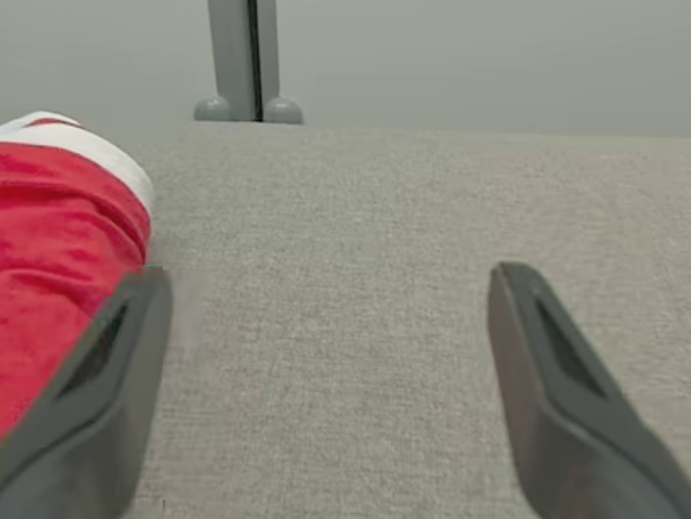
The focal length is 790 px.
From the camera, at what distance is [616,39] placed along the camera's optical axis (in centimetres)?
71.7

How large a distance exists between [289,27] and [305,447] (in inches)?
22.48

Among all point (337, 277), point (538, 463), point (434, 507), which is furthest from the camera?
point (337, 277)

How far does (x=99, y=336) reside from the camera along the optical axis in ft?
0.294

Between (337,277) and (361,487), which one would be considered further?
(337,277)

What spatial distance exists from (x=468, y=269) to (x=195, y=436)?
0.128 m

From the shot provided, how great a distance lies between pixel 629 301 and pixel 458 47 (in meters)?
0.484

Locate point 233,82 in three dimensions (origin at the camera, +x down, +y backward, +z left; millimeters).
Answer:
(-177, -779, 113)

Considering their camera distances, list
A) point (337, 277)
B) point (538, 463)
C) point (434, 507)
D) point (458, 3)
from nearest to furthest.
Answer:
point (538, 463) → point (434, 507) → point (337, 277) → point (458, 3)

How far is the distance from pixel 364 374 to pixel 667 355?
0.104 m

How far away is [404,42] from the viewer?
73.8 cm

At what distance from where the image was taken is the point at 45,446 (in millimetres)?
75

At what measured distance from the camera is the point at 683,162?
15.99 inches

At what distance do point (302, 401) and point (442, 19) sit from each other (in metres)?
0.545

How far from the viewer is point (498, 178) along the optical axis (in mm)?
386

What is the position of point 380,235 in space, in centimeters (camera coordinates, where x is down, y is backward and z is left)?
(-1.0, -33.6, -1.4)

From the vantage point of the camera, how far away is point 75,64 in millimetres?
772

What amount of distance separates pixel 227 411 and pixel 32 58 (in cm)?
63.7

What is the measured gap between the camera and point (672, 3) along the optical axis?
27.25 inches

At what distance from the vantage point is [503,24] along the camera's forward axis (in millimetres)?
718

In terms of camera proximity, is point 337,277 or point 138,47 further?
point 138,47

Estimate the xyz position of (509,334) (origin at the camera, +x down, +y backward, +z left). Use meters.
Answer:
(0.009, -0.101, -0.020)
